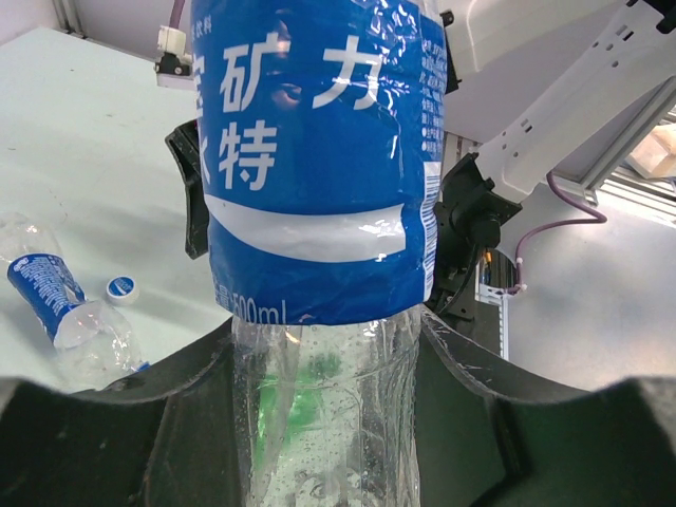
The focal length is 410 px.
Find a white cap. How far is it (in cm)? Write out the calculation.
Position in the image: (120, 289)
Edges: (119, 277), (125, 305)
Span in the image = √((125 − 119)² + (305 − 277)²) = 29 px
Actual span ≈ 3.1 cm
Distance = focal length × actual span / span in the image = 410 × 3.1 / 29 = 43.8 cm
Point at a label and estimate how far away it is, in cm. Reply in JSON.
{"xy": [40, 277], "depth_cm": 37.2}
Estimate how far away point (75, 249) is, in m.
0.468
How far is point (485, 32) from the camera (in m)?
0.305
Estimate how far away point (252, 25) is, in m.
0.073
